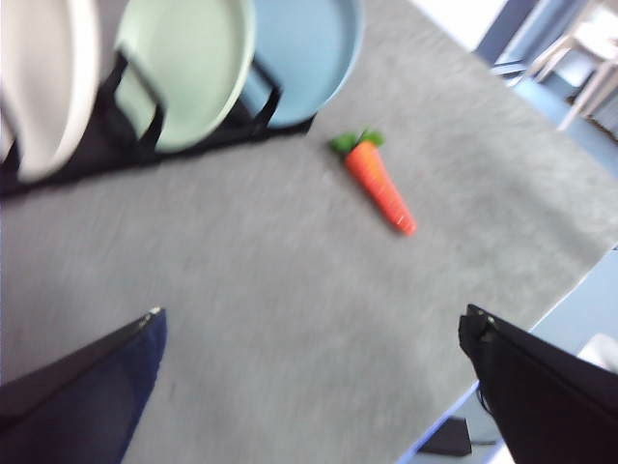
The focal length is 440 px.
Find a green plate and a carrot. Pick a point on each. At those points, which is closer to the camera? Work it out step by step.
Green plate: at (191, 47), depth ~ 47.0 cm
Carrot: at (359, 152), depth ~ 57.5 cm
Depths: 47.0 < 57.5
Answer: green plate
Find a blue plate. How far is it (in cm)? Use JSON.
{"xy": [310, 39], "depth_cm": 55.3}
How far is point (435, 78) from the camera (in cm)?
86.5
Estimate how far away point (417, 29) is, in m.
0.982
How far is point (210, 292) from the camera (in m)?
0.413
